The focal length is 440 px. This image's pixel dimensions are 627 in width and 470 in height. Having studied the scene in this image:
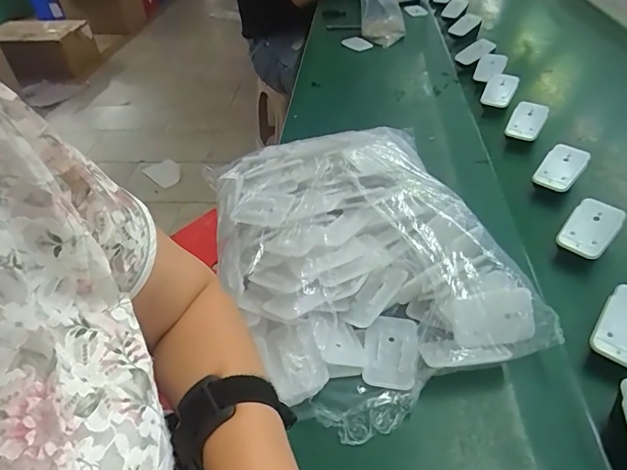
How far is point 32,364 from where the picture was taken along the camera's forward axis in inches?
6.47

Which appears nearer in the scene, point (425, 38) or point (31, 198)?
point (31, 198)

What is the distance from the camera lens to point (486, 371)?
0.368 metres

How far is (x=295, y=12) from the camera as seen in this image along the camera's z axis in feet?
3.545

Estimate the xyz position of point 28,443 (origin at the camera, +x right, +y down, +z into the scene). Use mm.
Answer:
(-99, 72, 153)

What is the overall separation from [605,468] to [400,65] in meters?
0.683

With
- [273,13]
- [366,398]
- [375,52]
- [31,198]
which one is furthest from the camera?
[273,13]

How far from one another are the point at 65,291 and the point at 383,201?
28.0 centimetres

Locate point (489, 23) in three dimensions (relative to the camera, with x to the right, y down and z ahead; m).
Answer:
(0.359, -0.432, 0.899)

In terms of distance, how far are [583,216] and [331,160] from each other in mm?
260

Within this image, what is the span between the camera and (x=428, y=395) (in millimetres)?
354

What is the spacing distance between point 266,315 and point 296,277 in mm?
42

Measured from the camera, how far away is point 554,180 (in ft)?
1.638

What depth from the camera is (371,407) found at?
0.345 m

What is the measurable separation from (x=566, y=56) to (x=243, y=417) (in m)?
0.882

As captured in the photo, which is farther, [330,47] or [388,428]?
[330,47]

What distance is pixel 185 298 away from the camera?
12.56 inches

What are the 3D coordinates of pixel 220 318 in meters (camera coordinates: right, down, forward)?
(-0.068, 0.060, 0.320)

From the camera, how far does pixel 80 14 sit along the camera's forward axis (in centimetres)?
224.0

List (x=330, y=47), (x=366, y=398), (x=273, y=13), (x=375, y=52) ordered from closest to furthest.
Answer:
(x=366, y=398)
(x=375, y=52)
(x=330, y=47)
(x=273, y=13)

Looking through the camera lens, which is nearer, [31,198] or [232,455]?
[31,198]

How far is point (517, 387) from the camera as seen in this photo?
35.9cm

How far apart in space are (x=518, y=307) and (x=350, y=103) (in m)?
0.723
